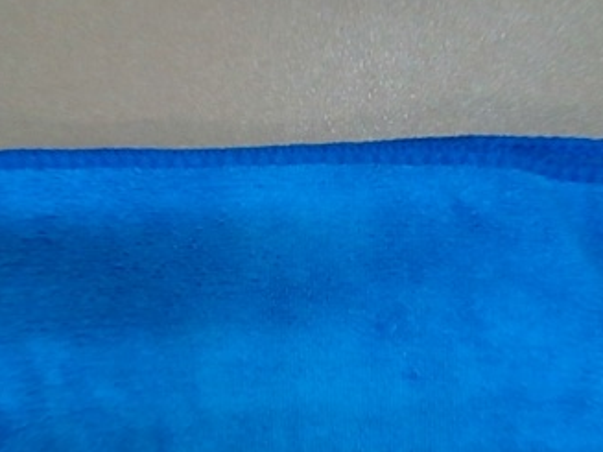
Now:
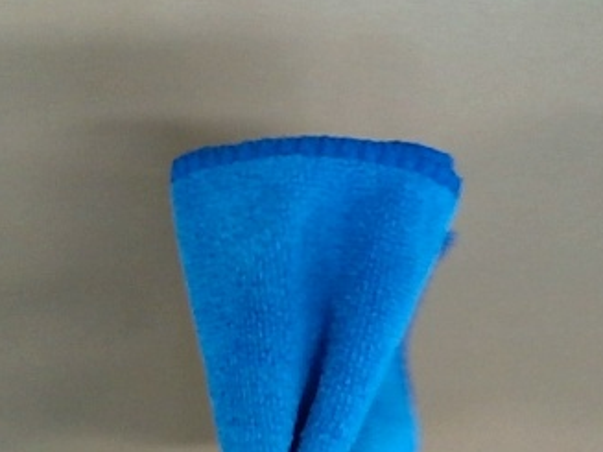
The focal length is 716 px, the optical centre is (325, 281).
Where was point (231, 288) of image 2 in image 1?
moved
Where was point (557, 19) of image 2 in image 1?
[348, 89]
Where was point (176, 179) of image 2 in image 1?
moved
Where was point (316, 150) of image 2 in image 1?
moved
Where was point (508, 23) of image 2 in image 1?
[266, 100]
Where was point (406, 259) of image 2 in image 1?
moved
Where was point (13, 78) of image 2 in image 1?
out of view
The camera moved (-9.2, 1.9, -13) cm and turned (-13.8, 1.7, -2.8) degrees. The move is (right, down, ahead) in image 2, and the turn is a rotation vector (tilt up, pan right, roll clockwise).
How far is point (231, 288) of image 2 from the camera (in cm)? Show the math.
Same point in image 1: it moved, so can't triangulate
Depth: about 15.1 cm
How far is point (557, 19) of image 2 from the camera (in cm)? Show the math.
Same point in image 1: (348, 89)
Lens distortion: small
Without the rotation = (348, 89) rotated by (13.8, -1.7, 2.8) degrees = (343, -111)
Disparity in x = 343 - 557 = -214 px
Pixels from centre = 343 - 325 = 18 px
Depth = (focal length * move right - pixels from centre * move ahead) / disparity = (716 * (-9.2) - 18 * (-13)) / (-214) = (-6587.2 - (-234)) / (-214) = -6353.2 / (-214) = 29.7 cm
